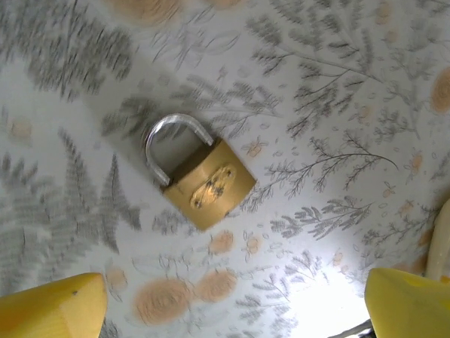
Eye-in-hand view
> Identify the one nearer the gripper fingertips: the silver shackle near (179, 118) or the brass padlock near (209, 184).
brass padlock
